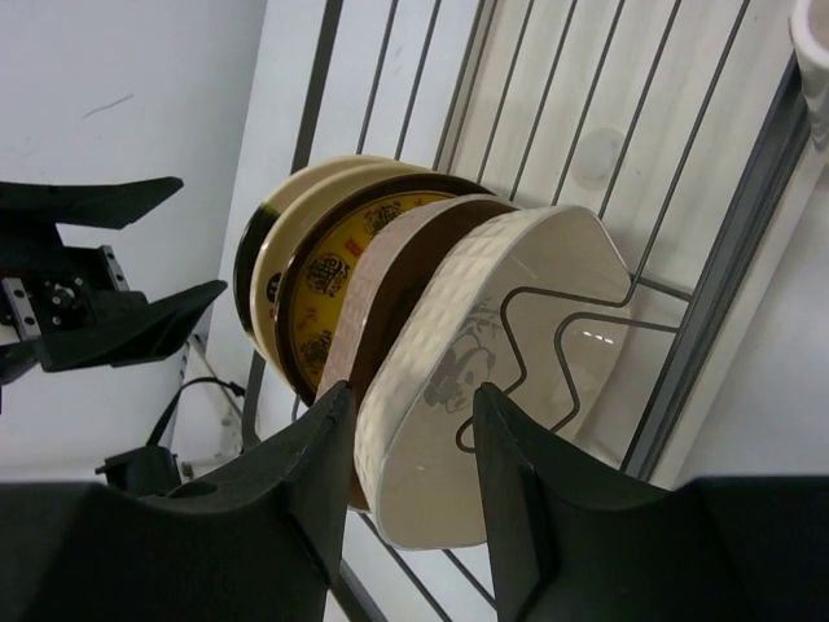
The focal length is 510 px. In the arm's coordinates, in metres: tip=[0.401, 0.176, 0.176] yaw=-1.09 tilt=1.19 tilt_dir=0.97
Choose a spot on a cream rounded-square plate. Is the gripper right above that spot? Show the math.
Cream rounded-square plate: pixel (476, 272)
Where the gripper would land: (428, 390)
Error right in the image ≈ 0.008 m
Error up in the image ≈ 0.037 m
Image right, in the arm's axes = (cos(yaw), sin(yaw)) = (cos(-1.09), sin(-1.09)) = (0.462, -0.887)
Image up, in the arm's axes = (-sin(yaw), cos(yaw)) = (0.887, 0.462)
Move = error right × image right + error up × image up = 0.008 × (0.462, -0.887) + 0.037 × (0.887, 0.462) = (0.037, 0.010) m
Goal = tip + move = (0.401, 0.176) + (0.037, 0.010) = (0.438, 0.186) m
Length of the move = √(0.037² + 0.010²) = 0.038 m
Lined up (within 0.02 m)? 0.038 ≥ 0.02, so no
